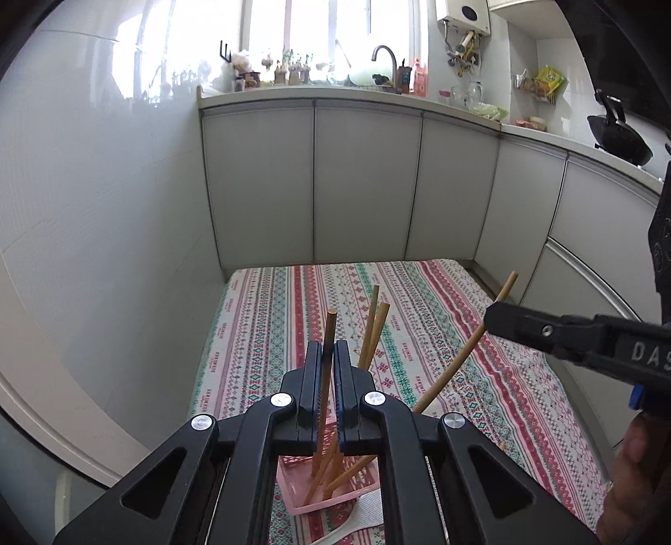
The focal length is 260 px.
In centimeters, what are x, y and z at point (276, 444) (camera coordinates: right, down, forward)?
(-1.5, 4.8, 6.4)

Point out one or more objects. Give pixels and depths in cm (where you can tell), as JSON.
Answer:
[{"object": "wooden chopstick", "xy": [331, 323], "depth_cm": 13.1}, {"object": "pink basket", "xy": [298, 500]}]

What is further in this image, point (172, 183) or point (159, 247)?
point (172, 183)

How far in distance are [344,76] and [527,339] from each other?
1.553m

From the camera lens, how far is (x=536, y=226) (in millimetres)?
724

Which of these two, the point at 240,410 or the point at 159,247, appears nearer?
the point at 240,410

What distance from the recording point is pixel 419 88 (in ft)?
3.720

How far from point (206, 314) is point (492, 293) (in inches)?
48.70

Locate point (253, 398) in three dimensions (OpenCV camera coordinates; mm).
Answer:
(-104, 159, 322)

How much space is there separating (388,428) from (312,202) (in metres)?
0.929

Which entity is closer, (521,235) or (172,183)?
(172,183)

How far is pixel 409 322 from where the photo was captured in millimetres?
459

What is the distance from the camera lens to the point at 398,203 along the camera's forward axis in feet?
3.161

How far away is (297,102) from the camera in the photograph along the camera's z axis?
0.707 m

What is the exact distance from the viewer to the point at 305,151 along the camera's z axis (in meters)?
0.812

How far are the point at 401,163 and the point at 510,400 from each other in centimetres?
85.5

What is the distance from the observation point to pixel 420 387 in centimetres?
34.4

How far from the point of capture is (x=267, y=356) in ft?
1.267
